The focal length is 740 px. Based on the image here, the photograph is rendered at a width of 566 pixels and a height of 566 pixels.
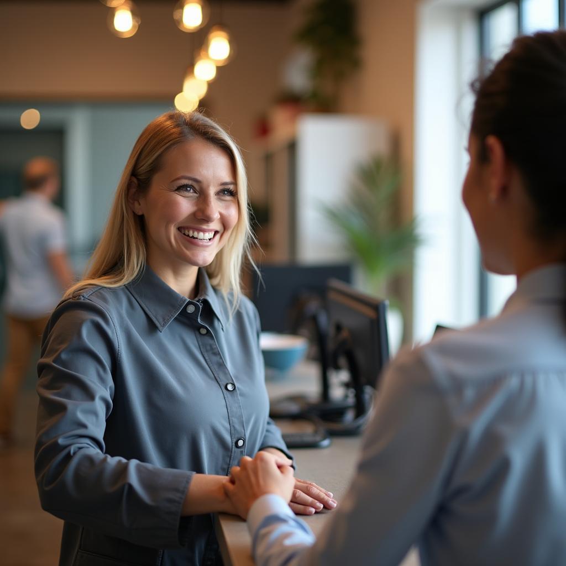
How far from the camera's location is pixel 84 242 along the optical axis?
32.4 feet

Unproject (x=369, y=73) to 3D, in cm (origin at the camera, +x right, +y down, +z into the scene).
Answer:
(59, -144, 505)

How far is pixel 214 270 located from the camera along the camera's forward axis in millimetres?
1727

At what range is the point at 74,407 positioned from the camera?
1221mm

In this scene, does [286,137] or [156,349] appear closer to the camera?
[156,349]

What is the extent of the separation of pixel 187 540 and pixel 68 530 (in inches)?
13.0

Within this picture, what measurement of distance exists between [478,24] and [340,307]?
2.65 metres

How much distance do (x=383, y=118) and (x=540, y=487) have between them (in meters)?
4.22

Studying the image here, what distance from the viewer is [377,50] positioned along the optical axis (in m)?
4.89

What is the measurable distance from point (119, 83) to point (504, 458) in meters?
6.85

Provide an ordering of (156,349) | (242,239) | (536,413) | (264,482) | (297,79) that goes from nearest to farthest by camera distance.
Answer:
(536,413), (264,482), (156,349), (242,239), (297,79)

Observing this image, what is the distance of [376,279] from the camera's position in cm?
427

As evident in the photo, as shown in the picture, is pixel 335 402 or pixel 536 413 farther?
pixel 335 402

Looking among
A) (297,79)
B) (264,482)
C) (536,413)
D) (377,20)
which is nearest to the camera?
(536,413)

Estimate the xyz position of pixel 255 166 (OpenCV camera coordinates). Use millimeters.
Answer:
(-266, -1129, 7137)

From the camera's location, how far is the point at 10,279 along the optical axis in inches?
194

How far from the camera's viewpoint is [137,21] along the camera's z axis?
3.52 meters

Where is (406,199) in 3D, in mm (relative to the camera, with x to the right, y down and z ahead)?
(736, -499, 4383)

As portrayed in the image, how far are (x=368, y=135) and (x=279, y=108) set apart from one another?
4.69ft

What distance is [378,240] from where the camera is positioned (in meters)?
4.23

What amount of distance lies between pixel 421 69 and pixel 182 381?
3.26 metres

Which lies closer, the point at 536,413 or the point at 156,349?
the point at 536,413

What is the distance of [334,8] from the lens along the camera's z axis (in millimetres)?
5250
